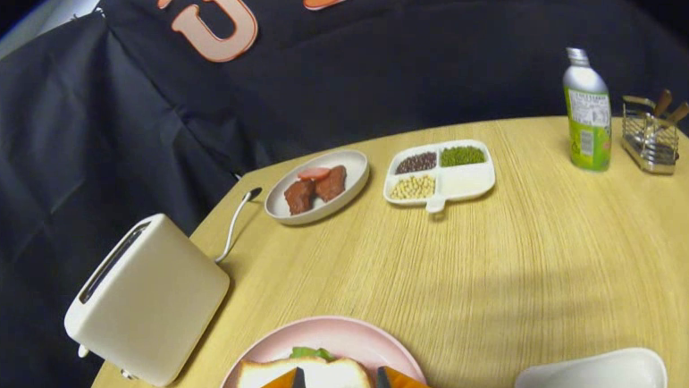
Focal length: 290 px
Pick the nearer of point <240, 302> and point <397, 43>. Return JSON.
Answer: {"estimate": "point <240, 302>"}
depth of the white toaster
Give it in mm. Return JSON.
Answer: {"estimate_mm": 269}
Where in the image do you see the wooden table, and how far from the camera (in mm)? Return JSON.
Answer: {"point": [517, 277], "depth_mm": 238}
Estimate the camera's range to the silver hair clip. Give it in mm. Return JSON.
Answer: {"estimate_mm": null}
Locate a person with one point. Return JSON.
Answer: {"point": null}
